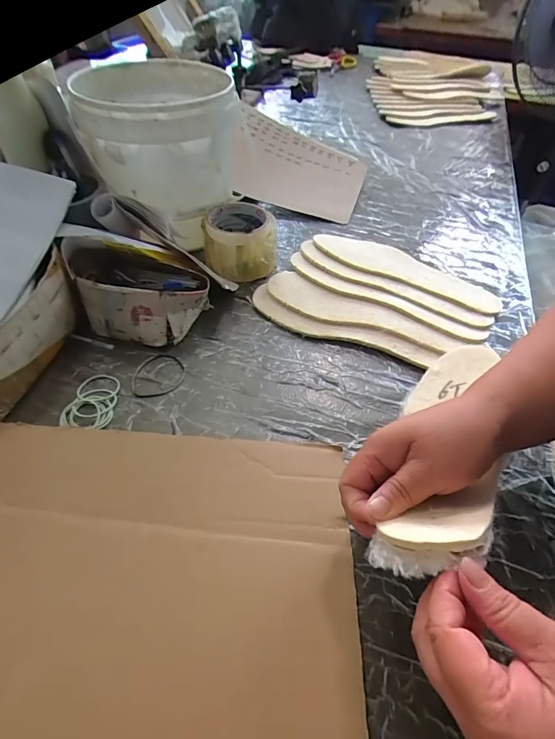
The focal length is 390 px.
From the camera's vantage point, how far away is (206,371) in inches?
17.54

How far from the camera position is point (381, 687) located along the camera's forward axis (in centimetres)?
26.4

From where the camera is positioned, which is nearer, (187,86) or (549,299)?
(187,86)

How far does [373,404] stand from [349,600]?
193 millimetres

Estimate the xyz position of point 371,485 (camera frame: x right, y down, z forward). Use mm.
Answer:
(66, 82, 276)

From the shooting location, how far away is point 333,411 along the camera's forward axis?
41.3 cm

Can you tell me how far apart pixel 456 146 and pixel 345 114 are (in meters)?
0.303

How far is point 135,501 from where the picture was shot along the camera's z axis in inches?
12.99

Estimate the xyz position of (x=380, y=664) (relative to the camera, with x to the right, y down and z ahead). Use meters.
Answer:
(0.071, 0.206, 0.272)

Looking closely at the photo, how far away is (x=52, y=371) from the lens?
43.1 cm

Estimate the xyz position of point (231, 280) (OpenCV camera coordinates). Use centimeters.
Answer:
(-6.4, -12.6, 54.9)

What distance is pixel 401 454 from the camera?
0.265 meters

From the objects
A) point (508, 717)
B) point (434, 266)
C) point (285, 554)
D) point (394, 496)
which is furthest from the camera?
point (434, 266)

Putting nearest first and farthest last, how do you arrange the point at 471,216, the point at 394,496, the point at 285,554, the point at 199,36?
the point at 394,496, the point at 285,554, the point at 471,216, the point at 199,36

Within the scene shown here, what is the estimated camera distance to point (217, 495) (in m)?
0.340

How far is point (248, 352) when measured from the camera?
0.466 metres

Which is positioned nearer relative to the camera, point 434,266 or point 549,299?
point 434,266

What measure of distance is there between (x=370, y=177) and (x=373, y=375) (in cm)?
51.2

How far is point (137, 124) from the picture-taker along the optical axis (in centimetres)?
43.3

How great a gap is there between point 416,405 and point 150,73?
548 millimetres

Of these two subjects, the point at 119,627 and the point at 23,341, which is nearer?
the point at 119,627

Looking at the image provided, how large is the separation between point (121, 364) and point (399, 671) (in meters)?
0.383

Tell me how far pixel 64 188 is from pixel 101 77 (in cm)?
17.2
